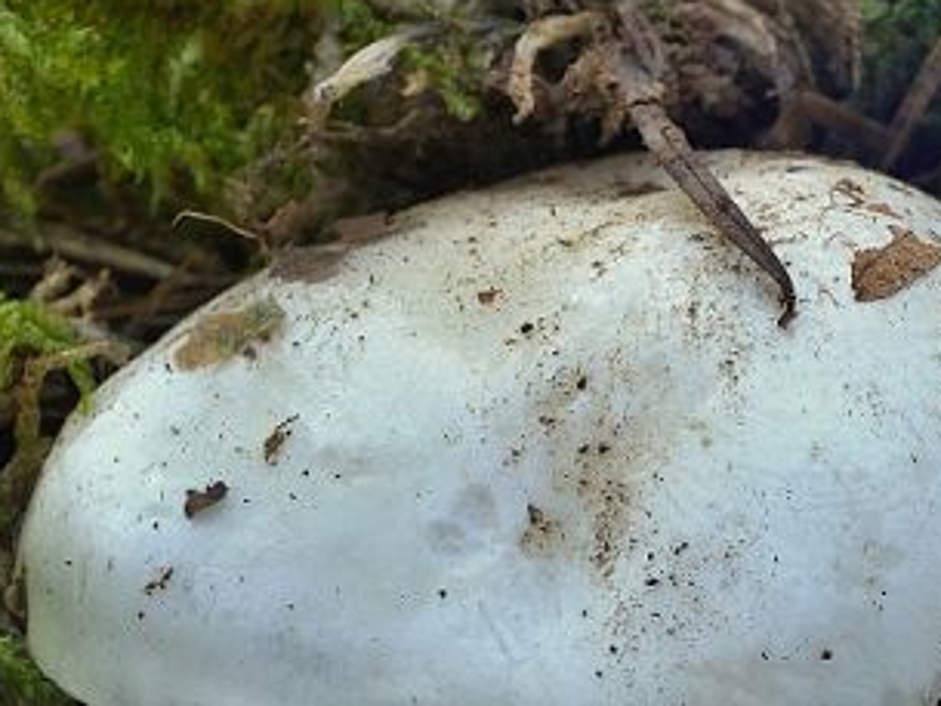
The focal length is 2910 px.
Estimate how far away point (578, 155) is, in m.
0.225
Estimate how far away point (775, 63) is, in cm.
21.9
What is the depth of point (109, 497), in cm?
19.9
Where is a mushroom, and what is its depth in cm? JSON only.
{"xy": [587, 544], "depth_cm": 18.9}
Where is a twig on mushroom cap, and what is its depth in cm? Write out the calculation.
Location: (680, 152)
Edge pixels: (615, 10), (788, 325)
Size in pixels = √((788 − 615)² + (325 − 10)²) = 359 px
Actual size ≈ 2.5 cm
Distance = focal length × actual size / size in pixels = 2910 × 2.5 / 359 = 20.3 cm
